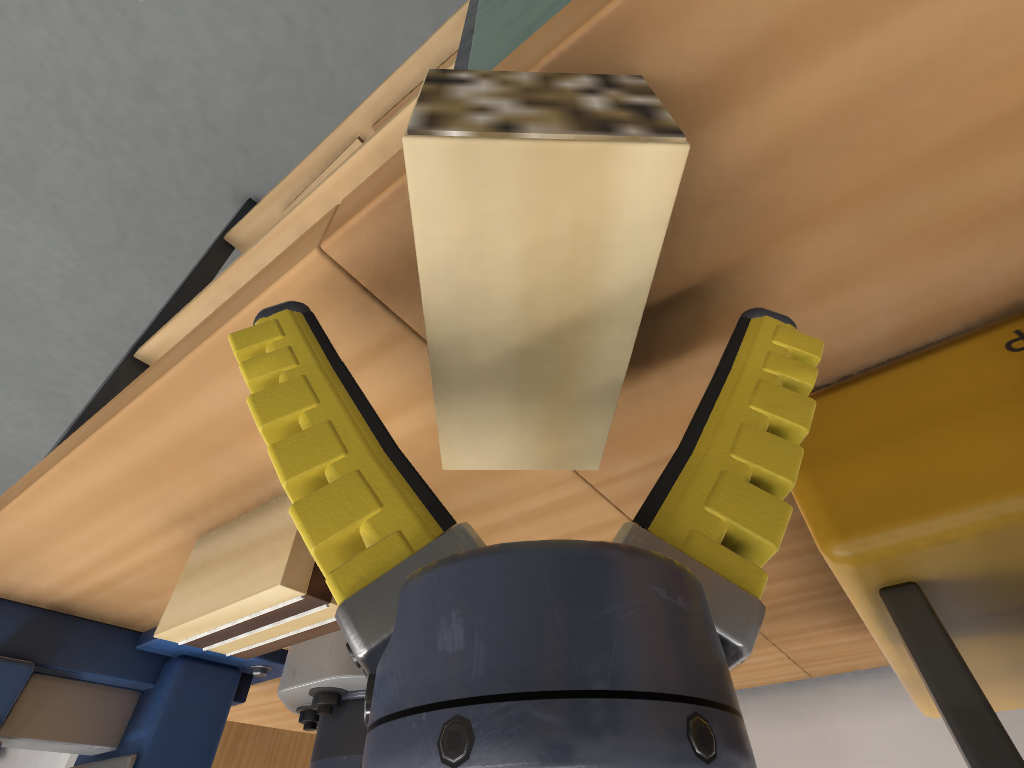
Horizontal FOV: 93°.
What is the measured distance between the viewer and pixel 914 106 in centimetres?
11.8

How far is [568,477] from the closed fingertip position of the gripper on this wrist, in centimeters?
12.3

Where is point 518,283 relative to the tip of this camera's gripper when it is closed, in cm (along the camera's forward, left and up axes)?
(-1.8, 0.3, 1.3)

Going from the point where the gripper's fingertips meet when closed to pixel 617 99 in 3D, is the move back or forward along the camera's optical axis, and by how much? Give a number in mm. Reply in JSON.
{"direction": "back", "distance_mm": 24}

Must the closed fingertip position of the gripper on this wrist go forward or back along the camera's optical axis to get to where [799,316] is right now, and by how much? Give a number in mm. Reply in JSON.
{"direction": "forward", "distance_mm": 41}

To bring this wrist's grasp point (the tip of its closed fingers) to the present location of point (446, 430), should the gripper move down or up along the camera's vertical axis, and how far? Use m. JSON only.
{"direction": "down", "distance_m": 0.022}

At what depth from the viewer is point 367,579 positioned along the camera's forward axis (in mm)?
70

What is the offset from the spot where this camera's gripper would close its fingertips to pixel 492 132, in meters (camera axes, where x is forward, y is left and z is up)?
(-0.039, 0.007, 0.034)

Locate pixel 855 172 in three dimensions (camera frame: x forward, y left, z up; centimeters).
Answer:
(12.9, -9.1, 5.6)

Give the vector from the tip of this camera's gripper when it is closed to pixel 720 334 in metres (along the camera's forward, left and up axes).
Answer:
(0.046, -0.068, 0.009)

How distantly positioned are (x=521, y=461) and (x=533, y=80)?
0.331 feet

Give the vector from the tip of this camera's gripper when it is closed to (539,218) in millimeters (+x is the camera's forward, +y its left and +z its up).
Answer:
(-28, -1, 23)

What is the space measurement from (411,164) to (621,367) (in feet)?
0.223

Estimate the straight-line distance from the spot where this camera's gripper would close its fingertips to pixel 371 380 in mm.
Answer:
82

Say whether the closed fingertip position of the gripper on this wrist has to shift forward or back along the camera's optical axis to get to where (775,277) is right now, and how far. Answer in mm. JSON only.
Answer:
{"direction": "forward", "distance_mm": 30}

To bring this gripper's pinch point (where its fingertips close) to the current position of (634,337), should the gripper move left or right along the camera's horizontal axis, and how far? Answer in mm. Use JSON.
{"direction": "right", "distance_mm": 25}

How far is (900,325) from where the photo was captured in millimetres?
167

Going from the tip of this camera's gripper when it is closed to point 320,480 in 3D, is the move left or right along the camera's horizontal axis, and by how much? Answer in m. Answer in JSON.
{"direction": "left", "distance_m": 0.037}

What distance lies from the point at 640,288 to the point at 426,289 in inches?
1.82

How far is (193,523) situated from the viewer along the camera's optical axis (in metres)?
0.256
